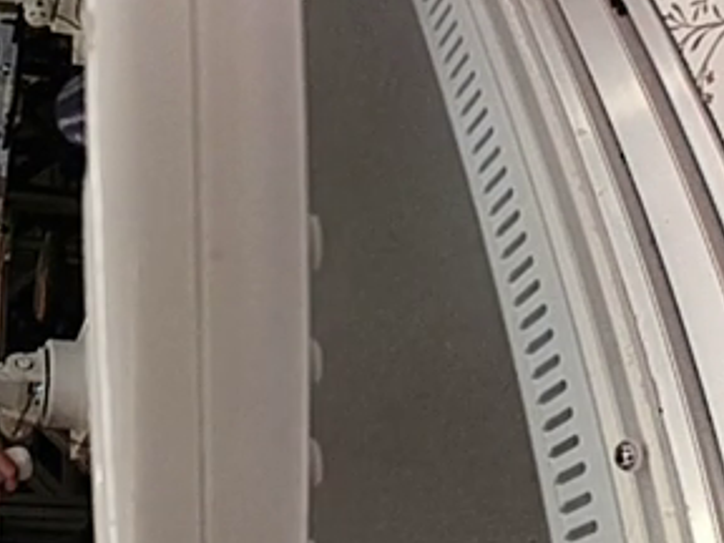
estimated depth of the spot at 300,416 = 6.2 cm
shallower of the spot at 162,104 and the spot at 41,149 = the spot at 162,104
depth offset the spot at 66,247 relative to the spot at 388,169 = 256.5 cm
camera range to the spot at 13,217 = 321.2 cm
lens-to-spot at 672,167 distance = 28.8 cm
